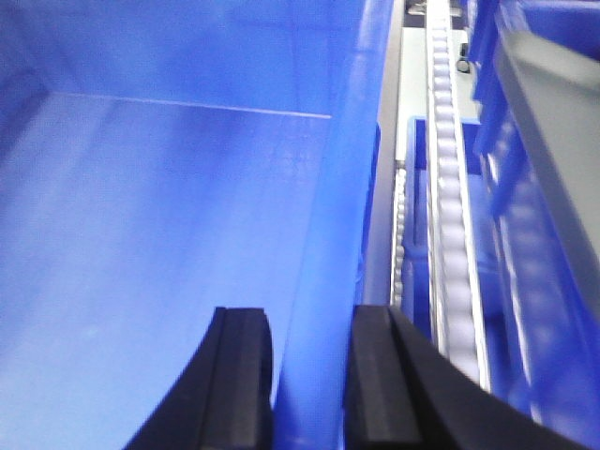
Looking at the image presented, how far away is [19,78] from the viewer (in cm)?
40.0

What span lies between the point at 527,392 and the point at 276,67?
296 mm

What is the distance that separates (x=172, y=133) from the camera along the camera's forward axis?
38.1cm

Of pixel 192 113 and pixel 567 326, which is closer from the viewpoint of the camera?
pixel 567 326

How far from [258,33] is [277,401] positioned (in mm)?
280

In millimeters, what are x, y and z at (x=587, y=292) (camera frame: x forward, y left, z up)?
(233, -143, -42)

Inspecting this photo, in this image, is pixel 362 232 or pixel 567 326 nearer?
pixel 362 232

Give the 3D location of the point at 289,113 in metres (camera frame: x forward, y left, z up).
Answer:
(0.387, 0.009, 0.080)

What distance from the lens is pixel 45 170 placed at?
1.219 ft

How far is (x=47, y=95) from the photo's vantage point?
426 millimetres

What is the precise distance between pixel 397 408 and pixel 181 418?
36 mm

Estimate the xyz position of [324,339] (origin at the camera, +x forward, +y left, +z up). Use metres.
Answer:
(0.120, -0.006, -0.034)

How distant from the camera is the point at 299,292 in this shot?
140 millimetres

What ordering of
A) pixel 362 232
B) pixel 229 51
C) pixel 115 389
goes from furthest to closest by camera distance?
pixel 229 51, pixel 115 389, pixel 362 232

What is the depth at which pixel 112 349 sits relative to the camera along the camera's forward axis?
26.9 cm

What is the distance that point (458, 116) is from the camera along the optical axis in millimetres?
599

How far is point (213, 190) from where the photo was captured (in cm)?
34.9

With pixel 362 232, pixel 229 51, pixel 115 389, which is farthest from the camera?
pixel 229 51

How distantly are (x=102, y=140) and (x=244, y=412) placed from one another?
1.165 ft

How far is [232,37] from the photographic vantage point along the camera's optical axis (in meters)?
0.340

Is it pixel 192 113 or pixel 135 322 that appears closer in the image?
pixel 135 322

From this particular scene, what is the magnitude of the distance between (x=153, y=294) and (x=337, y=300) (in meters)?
0.196

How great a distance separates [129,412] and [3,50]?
0.243 meters
